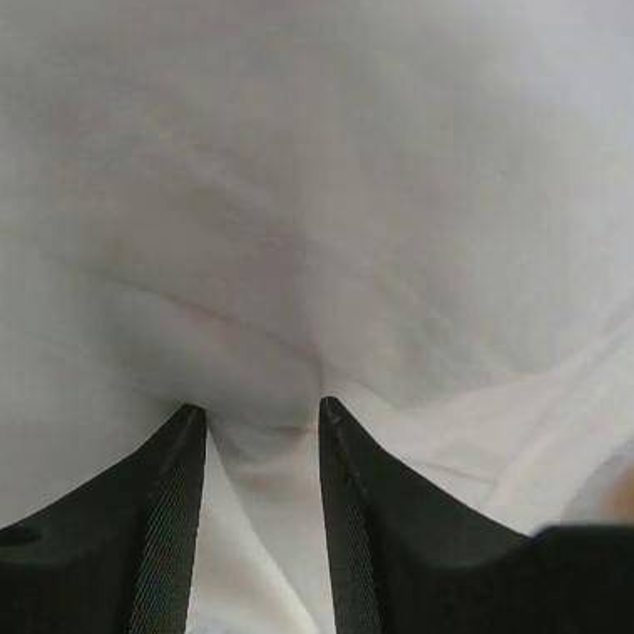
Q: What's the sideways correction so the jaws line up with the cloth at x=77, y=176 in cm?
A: 3.3 cm left
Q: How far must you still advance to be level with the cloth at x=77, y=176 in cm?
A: 1.5 cm
